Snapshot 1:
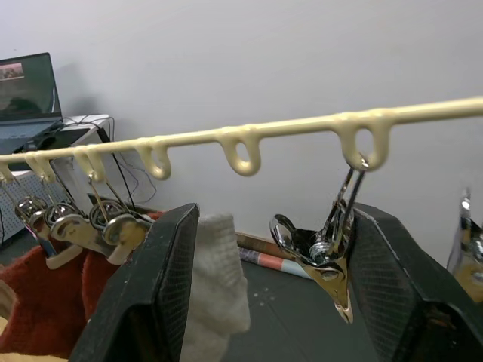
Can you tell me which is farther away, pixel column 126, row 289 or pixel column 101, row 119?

pixel column 101, row 119

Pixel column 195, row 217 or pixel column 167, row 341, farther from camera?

pixel column 195, row 217

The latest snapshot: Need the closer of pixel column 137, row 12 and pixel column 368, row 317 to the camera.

pixel column 368, row 317

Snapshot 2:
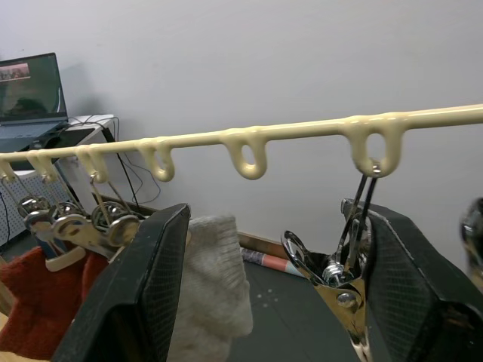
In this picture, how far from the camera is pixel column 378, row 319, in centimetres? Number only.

8.0

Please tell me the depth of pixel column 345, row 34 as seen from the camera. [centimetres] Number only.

63.0

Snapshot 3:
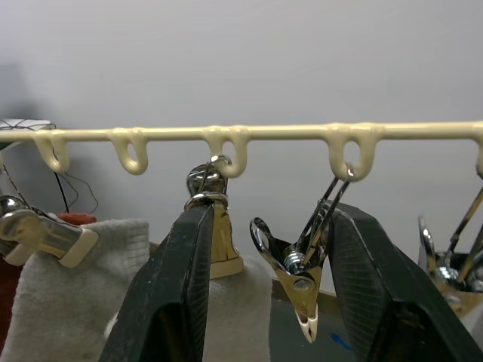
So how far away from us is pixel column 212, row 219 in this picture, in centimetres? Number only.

9.5

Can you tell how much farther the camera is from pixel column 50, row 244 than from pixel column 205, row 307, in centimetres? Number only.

3.9

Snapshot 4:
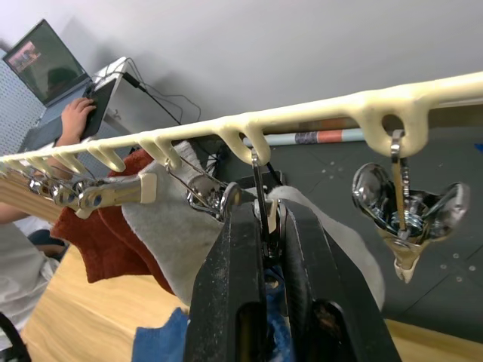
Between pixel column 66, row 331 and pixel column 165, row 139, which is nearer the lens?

pixel column 165, row 139

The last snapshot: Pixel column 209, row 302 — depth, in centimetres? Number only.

6.1

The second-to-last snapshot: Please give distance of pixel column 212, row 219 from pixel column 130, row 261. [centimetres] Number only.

5.5

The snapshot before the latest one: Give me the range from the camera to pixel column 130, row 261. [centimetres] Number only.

12.7

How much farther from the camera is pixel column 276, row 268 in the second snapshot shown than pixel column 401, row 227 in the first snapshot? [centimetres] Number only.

100.3

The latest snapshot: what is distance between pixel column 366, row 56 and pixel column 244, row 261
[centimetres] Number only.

91.9

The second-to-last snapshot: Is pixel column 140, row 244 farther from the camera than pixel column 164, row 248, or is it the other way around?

pixel column 140, row 244

